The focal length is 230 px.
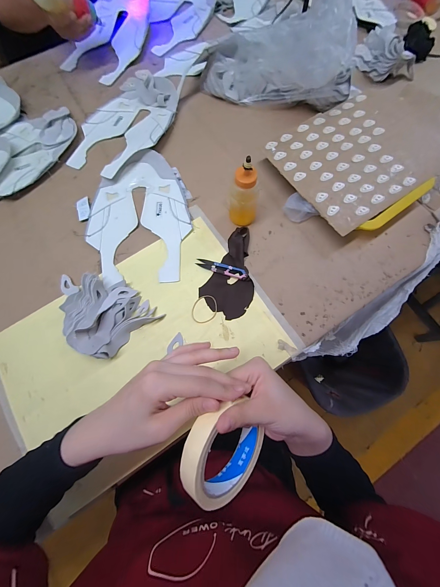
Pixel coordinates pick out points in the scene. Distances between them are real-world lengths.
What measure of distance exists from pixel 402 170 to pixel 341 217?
158 mm

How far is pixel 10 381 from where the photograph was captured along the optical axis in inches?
15.10

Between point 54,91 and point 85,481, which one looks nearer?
point 85,481

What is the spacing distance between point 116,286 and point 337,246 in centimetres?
41.4

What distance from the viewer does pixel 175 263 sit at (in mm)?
437

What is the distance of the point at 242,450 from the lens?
0.26m

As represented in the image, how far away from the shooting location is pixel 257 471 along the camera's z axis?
433mm

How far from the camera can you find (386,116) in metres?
0.48

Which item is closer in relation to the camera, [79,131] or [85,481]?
[85,481]

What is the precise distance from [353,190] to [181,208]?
322mm

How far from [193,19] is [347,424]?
1.46 m

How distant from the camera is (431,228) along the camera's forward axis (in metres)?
0.43

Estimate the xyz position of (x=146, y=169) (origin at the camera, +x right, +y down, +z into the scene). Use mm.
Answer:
(-152, -258, 485)

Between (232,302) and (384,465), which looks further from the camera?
(384,465)

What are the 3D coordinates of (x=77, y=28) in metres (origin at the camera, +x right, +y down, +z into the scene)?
(-0.302, -0.560, 0.494)

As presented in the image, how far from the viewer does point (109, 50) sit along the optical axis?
0.60 meters

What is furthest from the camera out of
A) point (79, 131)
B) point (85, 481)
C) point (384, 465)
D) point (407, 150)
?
point (384, 465)

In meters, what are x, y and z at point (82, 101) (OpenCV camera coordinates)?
(-0.325, -0.455, 0.553)

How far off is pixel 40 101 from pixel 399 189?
0.80 meters

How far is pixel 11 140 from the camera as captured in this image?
50.0cm

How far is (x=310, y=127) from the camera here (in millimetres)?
471

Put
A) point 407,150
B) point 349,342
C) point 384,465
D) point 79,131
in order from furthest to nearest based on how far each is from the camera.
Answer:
point 384,465, point 349,342, point 79,131, point 407,150

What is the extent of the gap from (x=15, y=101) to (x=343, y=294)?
0.82 meters
